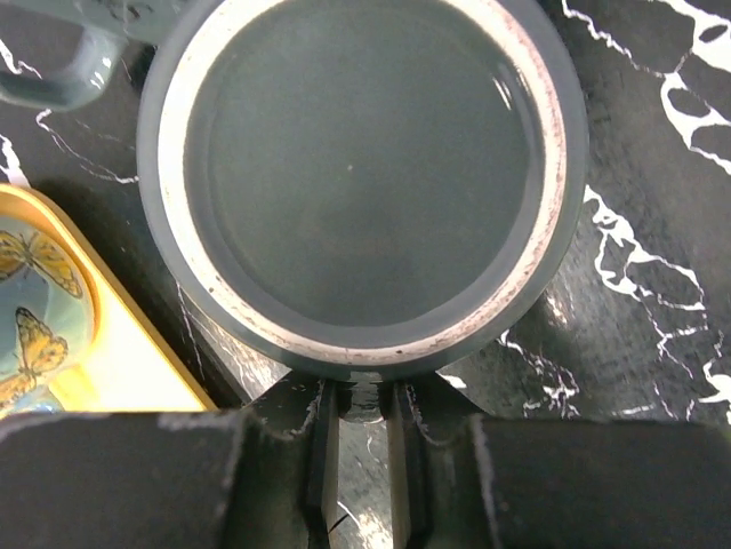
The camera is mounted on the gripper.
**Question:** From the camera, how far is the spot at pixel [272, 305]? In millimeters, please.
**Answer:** 84 millimeters, roughly.

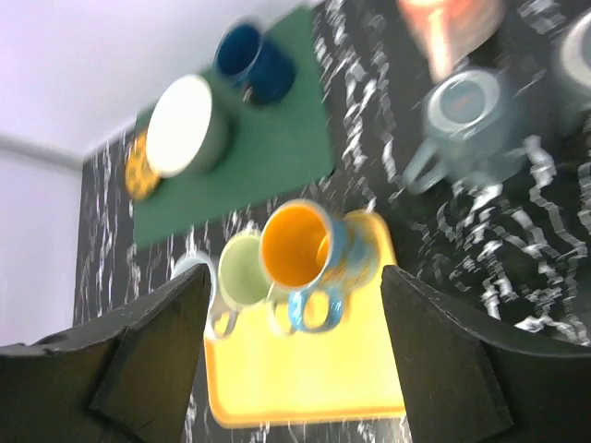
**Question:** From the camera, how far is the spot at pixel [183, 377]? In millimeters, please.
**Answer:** 114 millimeters, roughly.

